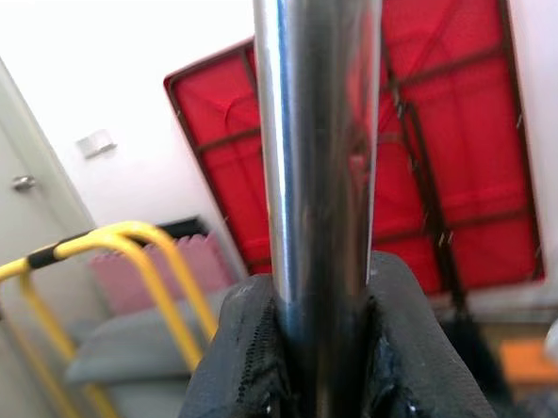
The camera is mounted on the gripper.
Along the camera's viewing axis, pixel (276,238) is 6.7 cm out.
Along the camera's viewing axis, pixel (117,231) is 101.5 cm out.
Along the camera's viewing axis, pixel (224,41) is 108.4 cm out.
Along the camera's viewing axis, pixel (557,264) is 106.9 cm out.
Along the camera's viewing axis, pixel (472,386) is 6.0 cm out.
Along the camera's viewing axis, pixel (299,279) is 6.6 cm out.
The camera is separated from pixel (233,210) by 124.1 cm.
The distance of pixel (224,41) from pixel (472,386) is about 115.7 cm.
